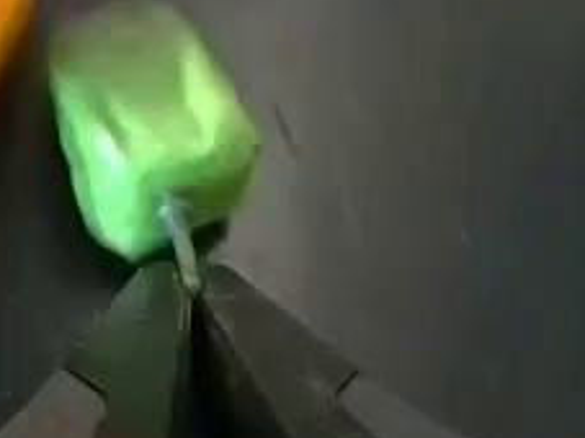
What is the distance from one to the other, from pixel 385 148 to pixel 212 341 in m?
0.059

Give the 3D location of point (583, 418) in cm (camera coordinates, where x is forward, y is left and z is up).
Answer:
(12.8, -3.9, -2.7)

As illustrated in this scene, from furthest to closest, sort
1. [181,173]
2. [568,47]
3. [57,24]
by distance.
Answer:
[568,47]
[57,24]
[181,173]

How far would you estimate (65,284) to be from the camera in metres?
0.116

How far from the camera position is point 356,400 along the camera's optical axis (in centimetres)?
7.3

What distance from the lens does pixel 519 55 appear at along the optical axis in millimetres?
152

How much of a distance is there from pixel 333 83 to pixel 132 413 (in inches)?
3.34

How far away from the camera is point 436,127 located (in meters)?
0.141

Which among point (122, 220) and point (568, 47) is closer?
point (122, 220)

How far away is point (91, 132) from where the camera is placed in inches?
4.23

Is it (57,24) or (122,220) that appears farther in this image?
(57,24)

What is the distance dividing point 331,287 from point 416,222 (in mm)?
18

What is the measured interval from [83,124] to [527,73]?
0.079 metres

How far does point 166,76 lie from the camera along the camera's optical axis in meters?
0.113

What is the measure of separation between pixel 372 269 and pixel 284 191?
0.056 feet

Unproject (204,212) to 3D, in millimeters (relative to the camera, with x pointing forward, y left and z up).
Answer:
(116, 12, 1)

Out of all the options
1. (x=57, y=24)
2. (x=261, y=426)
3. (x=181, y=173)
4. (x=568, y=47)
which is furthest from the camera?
(x=568, y=47)

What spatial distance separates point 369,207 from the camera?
132 millimetres

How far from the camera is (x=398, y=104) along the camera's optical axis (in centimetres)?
14.1

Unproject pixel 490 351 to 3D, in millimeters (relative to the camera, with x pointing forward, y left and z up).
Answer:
(128, -27, -19)

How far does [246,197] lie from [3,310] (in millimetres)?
40

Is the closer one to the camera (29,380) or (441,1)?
(29,380)

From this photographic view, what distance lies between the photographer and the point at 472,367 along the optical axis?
12.7 centimetres
